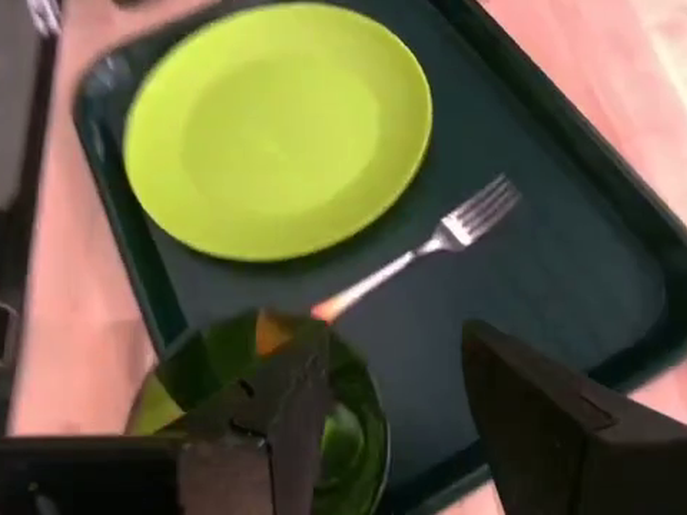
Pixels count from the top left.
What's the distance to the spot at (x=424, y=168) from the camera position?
Maybe 36.6 centimetres.

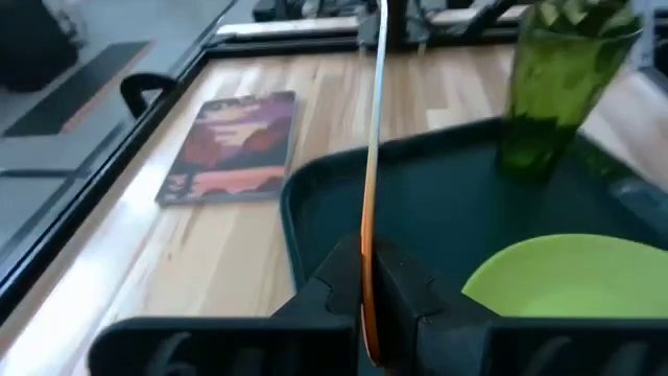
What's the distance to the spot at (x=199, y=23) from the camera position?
Maybe 327.6 centimetres.

